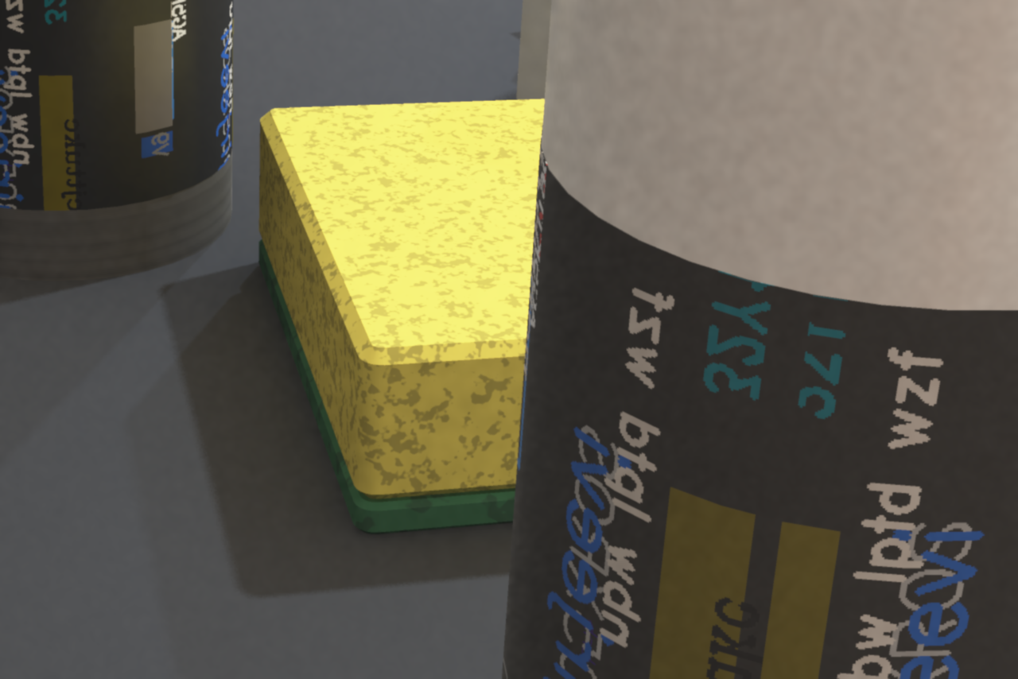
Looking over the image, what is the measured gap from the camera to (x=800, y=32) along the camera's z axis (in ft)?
0.522

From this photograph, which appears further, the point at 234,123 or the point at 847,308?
the point at 234,123

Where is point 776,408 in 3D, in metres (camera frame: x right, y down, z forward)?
(0.021, 0.005, 0.172)

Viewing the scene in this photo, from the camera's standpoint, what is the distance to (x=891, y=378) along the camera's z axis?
169 millimetres

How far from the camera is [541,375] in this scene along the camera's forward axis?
0.634 feet

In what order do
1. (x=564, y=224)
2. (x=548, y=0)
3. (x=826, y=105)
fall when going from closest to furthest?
(x=826, y=105) → (x=564, y=224) → (x=548, y=0)

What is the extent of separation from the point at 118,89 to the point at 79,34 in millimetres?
13

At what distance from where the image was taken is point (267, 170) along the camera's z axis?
41.5 cm

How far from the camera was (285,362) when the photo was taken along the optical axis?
39.9 centimetres

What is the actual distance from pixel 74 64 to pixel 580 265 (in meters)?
0.242

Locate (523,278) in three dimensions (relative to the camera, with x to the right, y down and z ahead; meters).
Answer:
(0.002, -0.010, 0.359)

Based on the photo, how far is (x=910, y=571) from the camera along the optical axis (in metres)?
0.177

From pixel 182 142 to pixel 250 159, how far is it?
0.060 m

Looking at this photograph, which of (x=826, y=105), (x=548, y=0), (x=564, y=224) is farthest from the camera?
(x=548, y=0)

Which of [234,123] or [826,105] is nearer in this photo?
[826,105]

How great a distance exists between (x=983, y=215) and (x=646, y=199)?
0.027 meters

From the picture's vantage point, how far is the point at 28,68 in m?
0.403

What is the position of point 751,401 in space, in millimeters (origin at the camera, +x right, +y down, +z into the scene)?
(19, 5, 173)

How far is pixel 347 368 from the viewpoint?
345mm

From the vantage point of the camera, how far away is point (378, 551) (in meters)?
0.343

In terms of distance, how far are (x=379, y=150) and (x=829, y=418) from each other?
0.243 meters

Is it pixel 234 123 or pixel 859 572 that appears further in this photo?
pixel 234 123
